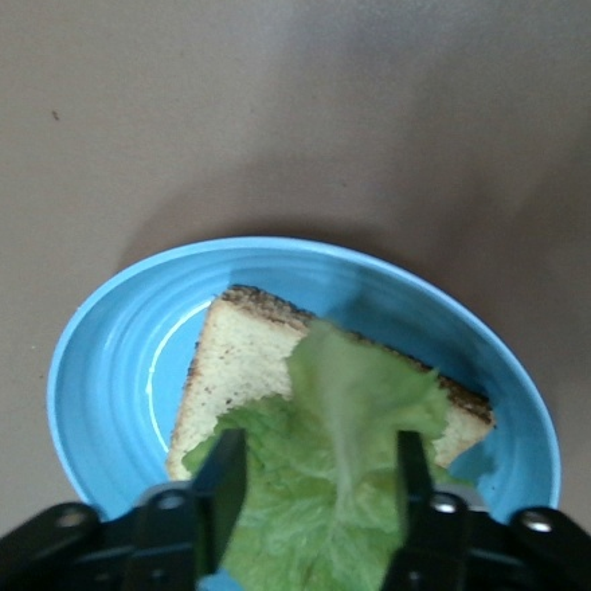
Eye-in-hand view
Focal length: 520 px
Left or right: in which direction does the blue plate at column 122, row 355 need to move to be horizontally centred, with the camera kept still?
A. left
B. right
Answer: B
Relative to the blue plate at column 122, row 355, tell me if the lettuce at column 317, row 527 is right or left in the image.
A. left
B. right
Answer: B
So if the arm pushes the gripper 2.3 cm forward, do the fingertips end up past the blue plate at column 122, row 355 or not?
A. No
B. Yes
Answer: A
